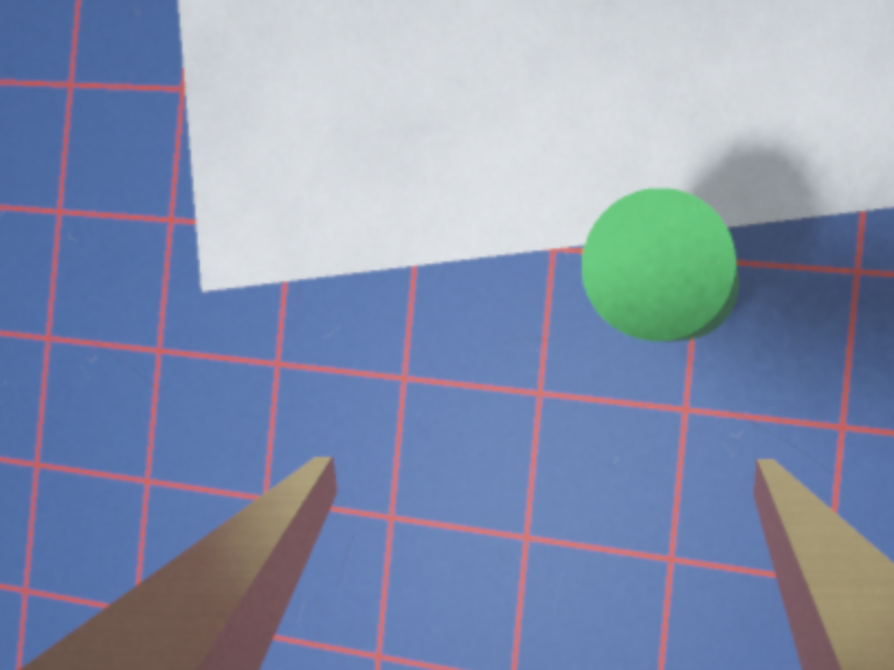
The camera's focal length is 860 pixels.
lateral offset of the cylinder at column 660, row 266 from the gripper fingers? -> 2.7 centimeters to the right
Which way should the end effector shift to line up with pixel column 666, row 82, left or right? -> right
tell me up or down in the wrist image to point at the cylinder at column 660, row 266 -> up
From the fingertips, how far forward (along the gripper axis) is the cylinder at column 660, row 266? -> 8.3 centimeters
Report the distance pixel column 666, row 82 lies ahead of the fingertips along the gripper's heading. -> 18.5 centimeters
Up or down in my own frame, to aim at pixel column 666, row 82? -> up
